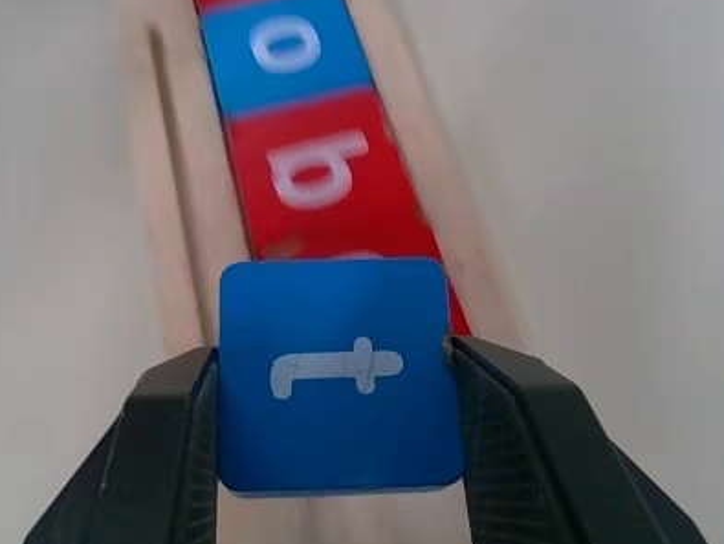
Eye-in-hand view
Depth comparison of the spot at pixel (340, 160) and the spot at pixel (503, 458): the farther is the spot at pixel (340, 160).
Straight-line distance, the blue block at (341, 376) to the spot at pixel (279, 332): 1.1 cm.
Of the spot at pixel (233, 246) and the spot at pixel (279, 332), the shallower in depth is the spot at pixel (279, 332).
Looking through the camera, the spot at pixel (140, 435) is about 7.0 cm away.
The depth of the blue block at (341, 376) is 9.5 cm.
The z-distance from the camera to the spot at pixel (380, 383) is 9.5 cm.
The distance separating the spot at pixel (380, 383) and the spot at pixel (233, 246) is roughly 5.1 cm.
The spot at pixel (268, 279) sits 10.3 cm from the camera.
